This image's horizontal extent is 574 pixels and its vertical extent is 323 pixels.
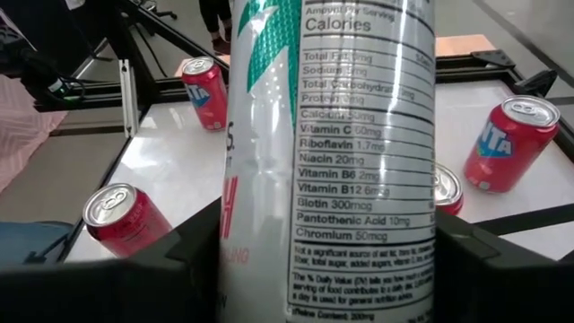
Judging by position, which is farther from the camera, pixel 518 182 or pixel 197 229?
pixel 518 182

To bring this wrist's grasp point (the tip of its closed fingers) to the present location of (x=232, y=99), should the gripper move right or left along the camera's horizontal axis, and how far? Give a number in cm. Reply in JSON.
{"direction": "left", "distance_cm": 2.5}

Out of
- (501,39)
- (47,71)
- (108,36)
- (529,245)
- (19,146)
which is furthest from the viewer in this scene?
(501,39)

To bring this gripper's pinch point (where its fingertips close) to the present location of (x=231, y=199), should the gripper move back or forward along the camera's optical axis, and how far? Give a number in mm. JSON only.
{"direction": "back", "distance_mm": 34}

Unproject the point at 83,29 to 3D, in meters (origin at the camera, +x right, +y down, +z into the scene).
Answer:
(-1.750, -1.154, 2.522)

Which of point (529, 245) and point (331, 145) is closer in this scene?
point (331, 145)

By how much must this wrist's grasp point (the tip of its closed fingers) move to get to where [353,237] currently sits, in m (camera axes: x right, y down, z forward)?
(0.005, -0.002, -0.044)

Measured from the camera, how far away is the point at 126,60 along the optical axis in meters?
0.564

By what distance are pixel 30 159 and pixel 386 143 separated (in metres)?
2.454

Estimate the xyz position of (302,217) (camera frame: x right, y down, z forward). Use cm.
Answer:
(0.4, 1.3, 6.6)

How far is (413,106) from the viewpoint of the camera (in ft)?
0.238

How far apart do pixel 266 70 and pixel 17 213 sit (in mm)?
2102

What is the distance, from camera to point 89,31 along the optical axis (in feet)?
8.447

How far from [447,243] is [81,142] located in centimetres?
231.5

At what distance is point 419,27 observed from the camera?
2.98 inches

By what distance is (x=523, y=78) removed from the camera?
0.530 m

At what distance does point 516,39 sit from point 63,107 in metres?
2.986

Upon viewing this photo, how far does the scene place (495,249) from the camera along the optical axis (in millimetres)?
68

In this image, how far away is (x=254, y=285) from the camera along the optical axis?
0.223 ft

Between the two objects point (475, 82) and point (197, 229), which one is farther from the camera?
point (475, 82)

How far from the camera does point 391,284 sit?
0.066 m

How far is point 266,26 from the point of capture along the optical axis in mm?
75

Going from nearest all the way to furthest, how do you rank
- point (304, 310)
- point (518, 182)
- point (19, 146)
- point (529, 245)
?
point (304, 310) → point (529, 245) → point (518, 182) → point (19, 146)

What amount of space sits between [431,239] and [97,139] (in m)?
2.254

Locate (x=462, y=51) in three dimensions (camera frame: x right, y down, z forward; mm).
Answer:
(397, -244, 643)

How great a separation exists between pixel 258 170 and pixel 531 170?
50.7cm

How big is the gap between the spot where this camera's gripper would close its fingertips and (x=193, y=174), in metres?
0.412
